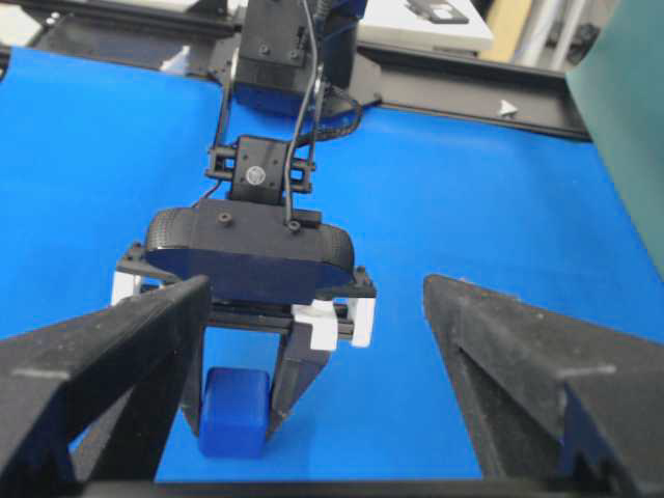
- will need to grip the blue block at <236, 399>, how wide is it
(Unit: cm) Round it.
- 4 cm.
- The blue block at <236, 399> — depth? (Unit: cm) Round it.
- 38 cm.
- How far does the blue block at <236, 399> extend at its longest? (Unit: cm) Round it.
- 5 cm.
